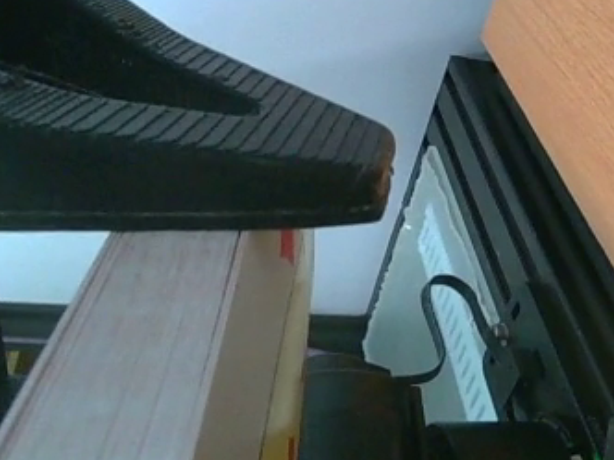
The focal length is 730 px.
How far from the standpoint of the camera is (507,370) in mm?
349

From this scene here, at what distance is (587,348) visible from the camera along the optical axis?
0.303 m

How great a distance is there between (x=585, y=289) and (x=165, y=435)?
30.0 centimetres

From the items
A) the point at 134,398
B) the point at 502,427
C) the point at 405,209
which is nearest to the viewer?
the point at 134,398

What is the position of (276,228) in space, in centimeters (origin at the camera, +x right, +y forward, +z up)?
(-0.3, 7.0, 0.0)

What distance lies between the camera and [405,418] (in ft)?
0.922

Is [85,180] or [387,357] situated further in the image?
[387,357]

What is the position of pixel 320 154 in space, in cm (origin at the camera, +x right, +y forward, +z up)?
(0.1, 7.0, 0.7)

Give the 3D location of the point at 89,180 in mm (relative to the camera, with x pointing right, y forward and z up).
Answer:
(-19, 66, 4)

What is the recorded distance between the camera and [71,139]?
0.209ft

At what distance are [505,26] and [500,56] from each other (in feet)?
0.056

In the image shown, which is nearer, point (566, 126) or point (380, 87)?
point (566, 126)

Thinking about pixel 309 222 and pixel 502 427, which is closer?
pixel 309 222

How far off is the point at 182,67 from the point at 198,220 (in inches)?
0.93

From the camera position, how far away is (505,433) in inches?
11.48

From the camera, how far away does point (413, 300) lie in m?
0.533

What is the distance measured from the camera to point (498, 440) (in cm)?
28.6

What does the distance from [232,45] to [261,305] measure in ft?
1.474

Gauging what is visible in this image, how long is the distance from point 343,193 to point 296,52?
17.62 inches

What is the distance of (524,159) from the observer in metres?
0.386

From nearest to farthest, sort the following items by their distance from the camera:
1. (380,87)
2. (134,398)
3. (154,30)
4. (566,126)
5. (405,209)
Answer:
(134,398) < (154,30) < (566,126) < (380,87) < (405,209)

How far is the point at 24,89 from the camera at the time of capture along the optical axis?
2.67 inches

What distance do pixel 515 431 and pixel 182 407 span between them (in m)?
0.270
